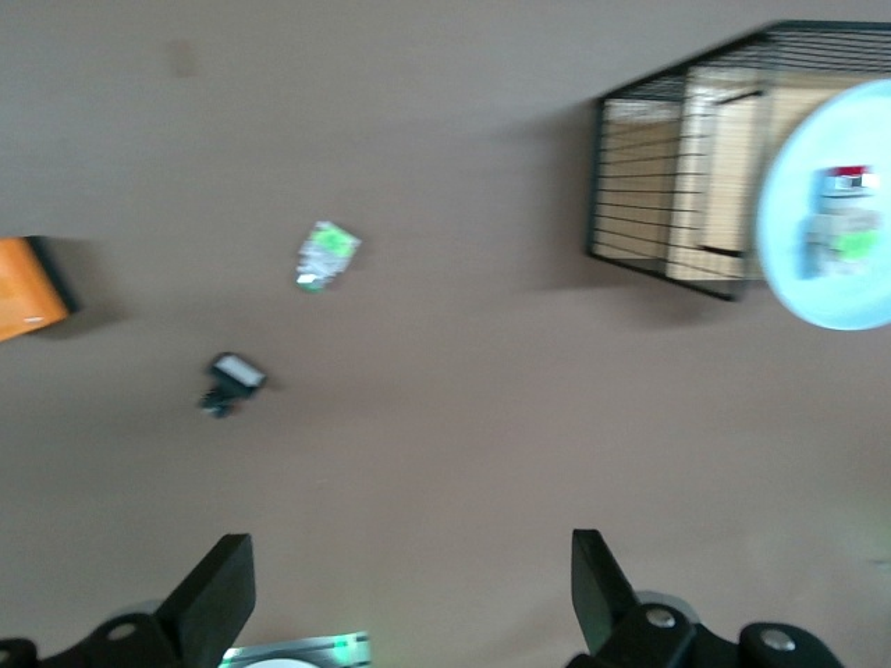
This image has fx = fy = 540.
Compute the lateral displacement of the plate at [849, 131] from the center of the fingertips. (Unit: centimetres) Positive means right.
30.5
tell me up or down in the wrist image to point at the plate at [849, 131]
up
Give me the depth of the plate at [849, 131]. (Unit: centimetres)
39.4
